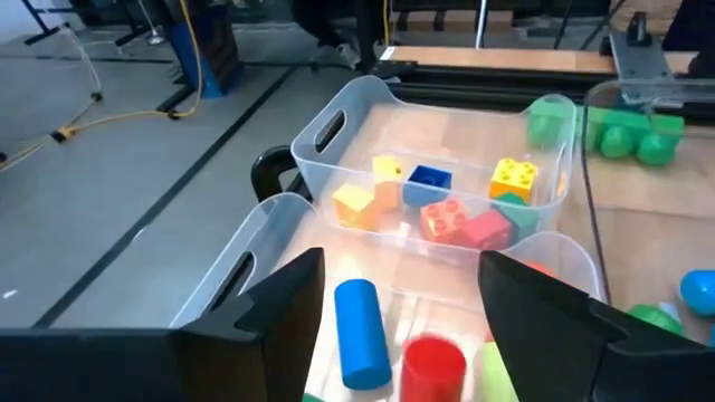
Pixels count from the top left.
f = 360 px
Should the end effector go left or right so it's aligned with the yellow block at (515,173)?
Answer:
right
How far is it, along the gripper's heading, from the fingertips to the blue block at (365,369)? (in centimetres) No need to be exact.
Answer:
6 centimetres
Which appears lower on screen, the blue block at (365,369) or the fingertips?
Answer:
the blue block at (365,369)
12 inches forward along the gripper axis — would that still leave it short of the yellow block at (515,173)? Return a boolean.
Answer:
false
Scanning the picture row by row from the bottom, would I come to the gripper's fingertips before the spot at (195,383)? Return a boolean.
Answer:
false
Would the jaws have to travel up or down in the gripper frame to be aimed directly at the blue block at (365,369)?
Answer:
down
